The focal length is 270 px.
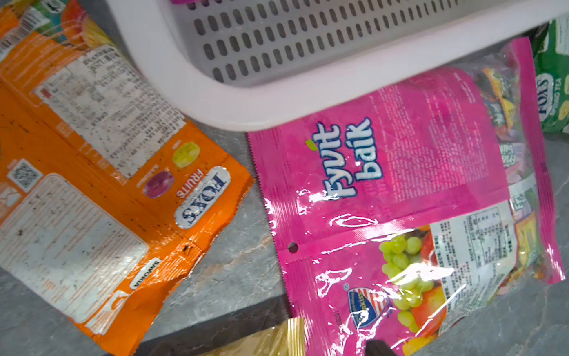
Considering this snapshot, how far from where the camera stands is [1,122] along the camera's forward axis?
0.420ft

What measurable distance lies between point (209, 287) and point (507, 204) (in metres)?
0.228

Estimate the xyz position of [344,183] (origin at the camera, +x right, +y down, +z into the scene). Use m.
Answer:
(0.043, 0.005, 0.206)

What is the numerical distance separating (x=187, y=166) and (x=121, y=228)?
0.049 meters

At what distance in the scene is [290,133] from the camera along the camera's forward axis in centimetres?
20.2

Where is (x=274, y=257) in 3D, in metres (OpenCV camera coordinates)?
(-0.008, 0.057, 0.204)

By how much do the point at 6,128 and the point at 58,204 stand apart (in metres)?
0.041

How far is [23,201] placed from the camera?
0.130 meters

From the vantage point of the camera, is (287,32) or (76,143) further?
(287,32)

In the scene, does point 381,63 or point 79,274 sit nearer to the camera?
point 381,63

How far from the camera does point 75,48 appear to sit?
5.70 inches

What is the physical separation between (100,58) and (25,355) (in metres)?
0.167

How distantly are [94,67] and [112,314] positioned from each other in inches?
5.13

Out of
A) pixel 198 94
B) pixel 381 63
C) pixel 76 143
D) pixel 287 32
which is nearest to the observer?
pixel 198 94

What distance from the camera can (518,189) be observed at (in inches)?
8.75

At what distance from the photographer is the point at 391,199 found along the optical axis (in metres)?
0.207

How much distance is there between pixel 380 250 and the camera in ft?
0.680

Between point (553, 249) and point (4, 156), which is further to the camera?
point (553, 249)

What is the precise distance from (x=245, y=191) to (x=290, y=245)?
5.1 centimetres

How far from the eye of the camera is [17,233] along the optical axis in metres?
0.130

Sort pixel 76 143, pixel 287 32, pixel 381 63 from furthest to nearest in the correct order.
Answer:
pixel 287 32
pixel 76 143
pixel 381 63

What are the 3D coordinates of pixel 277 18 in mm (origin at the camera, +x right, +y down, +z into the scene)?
(-6, -109, 211)

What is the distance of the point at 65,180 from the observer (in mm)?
136
